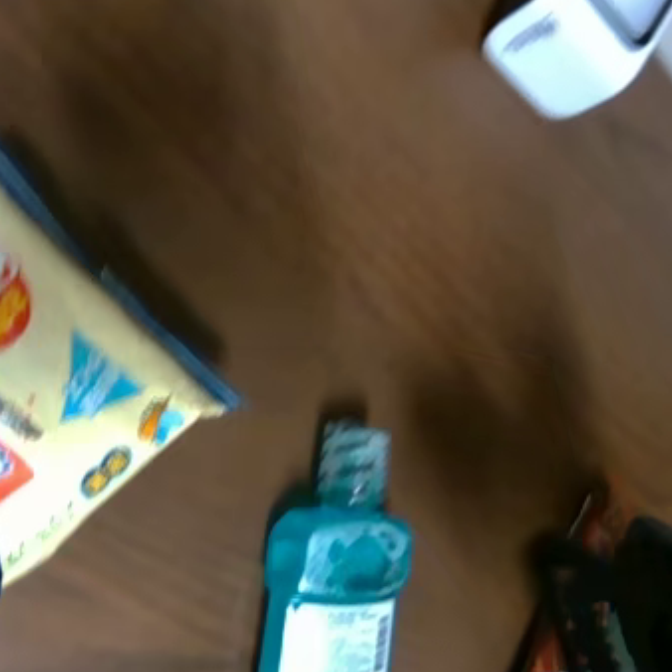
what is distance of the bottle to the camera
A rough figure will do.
294 millimeters
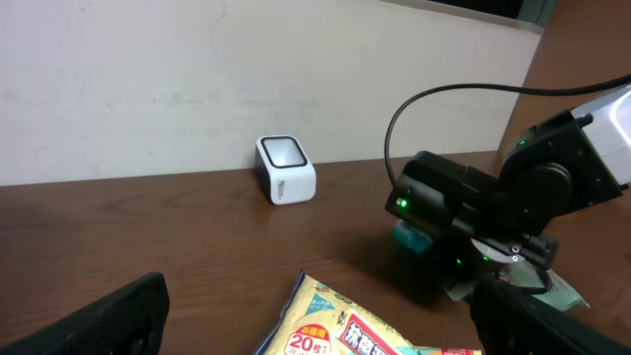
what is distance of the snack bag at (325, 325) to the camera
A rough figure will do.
293 millimeters
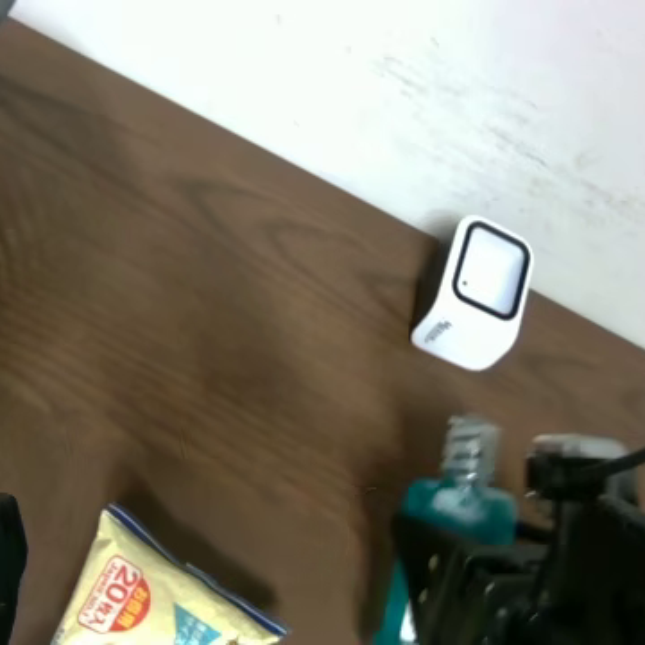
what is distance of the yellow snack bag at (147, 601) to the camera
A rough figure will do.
323 millimeters
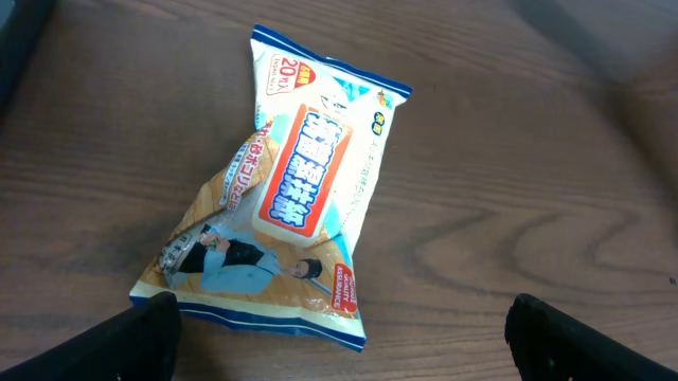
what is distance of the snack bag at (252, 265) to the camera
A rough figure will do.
204 millimeters
